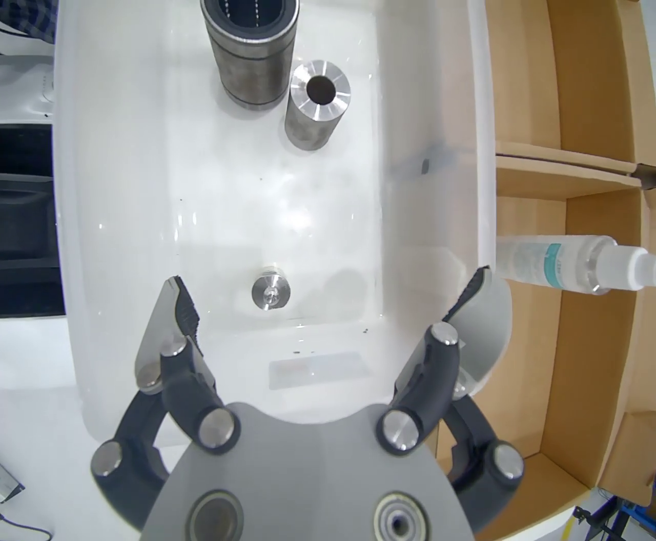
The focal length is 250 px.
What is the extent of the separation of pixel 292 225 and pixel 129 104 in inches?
5.09

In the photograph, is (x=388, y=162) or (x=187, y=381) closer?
(x=187, y=381)

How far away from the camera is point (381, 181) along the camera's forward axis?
208 millimetres

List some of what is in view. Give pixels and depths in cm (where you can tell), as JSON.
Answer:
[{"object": "bottle", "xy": [564, 264], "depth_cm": 15.1}, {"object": "bearing", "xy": [249, 51], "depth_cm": 12.5}, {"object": "small shiny pin", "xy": [271, 292]}, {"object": "sleeve", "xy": [317, 104], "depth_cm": 14.6}]

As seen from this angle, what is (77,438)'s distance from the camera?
17.58 inches

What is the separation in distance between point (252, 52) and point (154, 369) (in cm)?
15.6

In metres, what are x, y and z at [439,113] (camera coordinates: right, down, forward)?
(0.072, -0.087, 0.141)

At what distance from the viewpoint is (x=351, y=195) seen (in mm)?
206

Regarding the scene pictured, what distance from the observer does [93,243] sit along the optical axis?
10.7 centimetres

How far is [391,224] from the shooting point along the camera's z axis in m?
0.20

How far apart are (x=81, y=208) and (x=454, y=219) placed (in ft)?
0.60

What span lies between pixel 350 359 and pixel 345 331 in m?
0.03

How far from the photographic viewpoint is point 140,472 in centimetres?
6.0

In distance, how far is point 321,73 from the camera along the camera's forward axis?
145 millimetres

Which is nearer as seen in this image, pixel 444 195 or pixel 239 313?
pixel 444 195

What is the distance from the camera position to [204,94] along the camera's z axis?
0.18m

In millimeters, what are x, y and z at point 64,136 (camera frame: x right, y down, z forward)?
(-102, -49, 90)

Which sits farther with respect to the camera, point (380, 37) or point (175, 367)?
point (380, 37)
